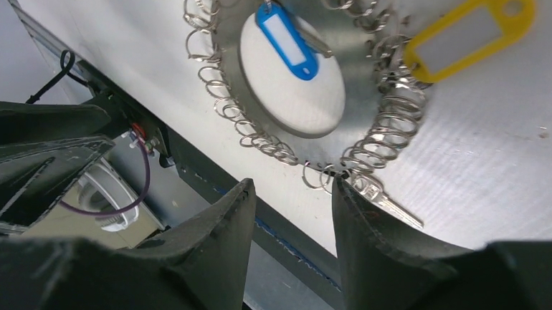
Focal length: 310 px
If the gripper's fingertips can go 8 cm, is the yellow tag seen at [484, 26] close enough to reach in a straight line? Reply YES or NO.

NO.

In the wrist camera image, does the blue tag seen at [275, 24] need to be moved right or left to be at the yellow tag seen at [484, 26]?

Right.

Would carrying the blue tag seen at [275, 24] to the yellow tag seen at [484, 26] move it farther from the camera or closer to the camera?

Closer.

